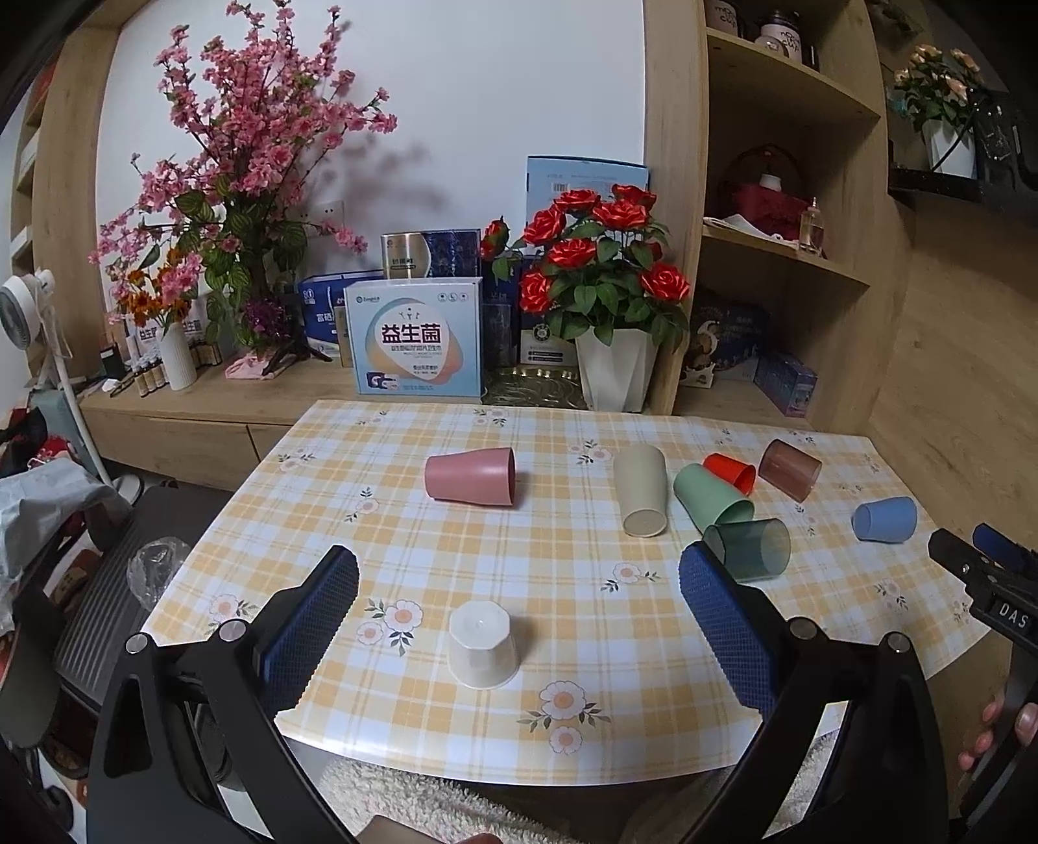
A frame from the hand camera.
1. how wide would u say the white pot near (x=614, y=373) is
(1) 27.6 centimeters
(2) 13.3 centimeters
(2)
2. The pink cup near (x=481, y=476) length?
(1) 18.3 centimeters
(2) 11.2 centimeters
(2)
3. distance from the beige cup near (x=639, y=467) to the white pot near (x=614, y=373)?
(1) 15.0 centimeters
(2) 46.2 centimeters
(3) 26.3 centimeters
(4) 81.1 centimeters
(3)
